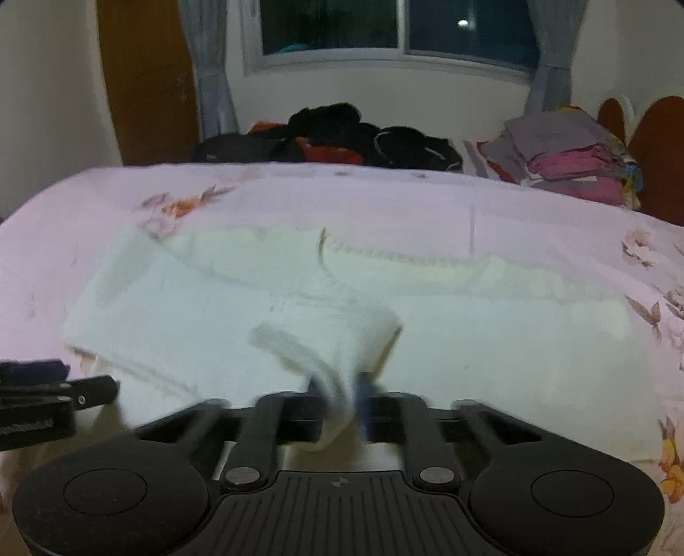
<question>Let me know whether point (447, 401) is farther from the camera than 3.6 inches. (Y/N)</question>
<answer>Y</answer>
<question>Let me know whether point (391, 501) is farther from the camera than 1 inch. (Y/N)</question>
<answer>Y</answer>
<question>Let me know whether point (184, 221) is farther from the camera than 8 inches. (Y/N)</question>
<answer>Y</answer>
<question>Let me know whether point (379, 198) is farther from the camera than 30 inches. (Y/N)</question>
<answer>N</answer>
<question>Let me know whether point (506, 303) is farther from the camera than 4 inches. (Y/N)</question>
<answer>Y</answer>
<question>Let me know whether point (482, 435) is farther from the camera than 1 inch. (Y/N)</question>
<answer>Y</answer>
